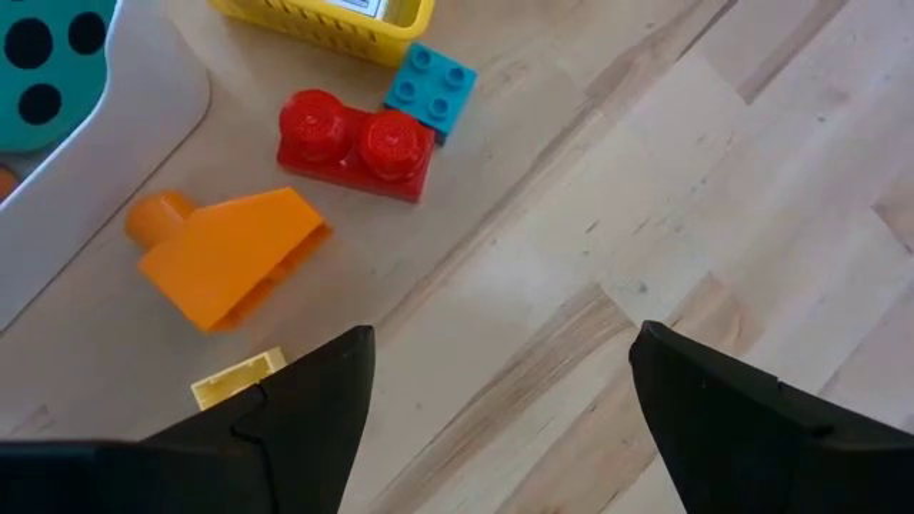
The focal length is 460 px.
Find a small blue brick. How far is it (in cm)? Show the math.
Pixel: (433, 80)
Edges: (396, 76), (462, 110)
Span in the image = √((462 − 396)² + (110 − 76)²) = 74 px
True span ≈ 3.2 cm
Depth = focal length × true span ÷ span in the image = 460 × 3.2 ÷ 74 = 19.9 cm
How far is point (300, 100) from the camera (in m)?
0.179
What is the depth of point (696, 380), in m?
0.080
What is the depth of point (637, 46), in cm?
23.7
